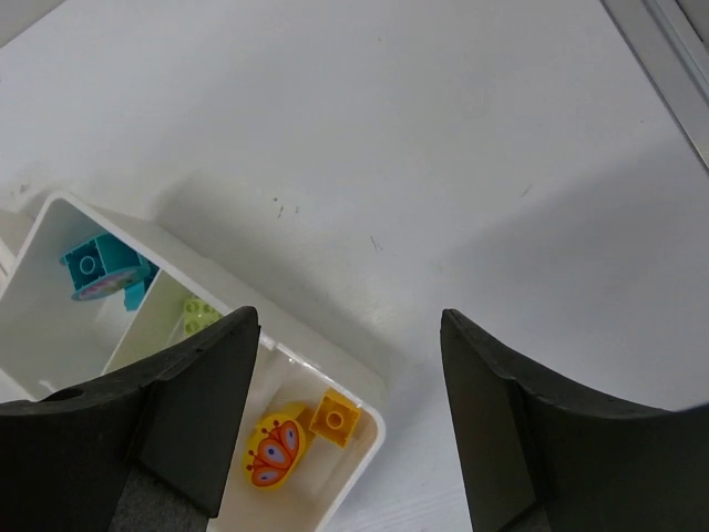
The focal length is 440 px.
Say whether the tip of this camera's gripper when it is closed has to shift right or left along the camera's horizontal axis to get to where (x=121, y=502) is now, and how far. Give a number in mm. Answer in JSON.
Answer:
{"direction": "left", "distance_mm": 34}

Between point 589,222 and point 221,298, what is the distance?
10.51 inches

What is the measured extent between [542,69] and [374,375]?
26.8 centimetres

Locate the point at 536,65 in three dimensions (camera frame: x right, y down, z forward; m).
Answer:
(0.132, -0.150, 0.329)

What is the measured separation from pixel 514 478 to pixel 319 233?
0.30m

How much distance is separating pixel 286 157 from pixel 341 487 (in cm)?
25.5

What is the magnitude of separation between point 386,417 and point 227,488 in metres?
0.13

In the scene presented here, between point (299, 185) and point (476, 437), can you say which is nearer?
point (476, 437)

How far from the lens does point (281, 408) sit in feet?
1.16

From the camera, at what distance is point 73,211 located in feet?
1.05

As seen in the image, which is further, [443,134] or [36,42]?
[36,42]

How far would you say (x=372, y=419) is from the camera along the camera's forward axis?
26.5 centimetres

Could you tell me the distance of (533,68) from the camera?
0.33m

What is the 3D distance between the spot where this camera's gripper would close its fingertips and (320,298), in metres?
0.21

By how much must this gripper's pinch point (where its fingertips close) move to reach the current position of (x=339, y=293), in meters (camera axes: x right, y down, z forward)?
(-0.014, 0.006, 0.206)

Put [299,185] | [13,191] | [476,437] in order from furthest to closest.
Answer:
[13,191] → [299,185] → [476,437]

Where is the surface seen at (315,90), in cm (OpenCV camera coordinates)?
(-4.2, -14.5, 36.6)

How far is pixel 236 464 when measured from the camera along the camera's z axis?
356mm

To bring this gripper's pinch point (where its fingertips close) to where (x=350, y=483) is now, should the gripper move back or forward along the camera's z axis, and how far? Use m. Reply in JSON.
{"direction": "forward", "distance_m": 0.107}

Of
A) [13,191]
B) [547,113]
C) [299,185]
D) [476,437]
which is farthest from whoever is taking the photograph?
[13,191]

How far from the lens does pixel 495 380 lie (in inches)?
3.37

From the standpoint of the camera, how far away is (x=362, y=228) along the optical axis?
35.3 centimetres

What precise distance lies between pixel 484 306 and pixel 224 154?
0.26 metres

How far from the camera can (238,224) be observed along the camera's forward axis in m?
0.38

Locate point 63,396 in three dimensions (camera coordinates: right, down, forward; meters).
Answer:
(-0.053, 0.024, 0.076)

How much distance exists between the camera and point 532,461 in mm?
67

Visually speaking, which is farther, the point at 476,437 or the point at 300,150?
the point at 300,150
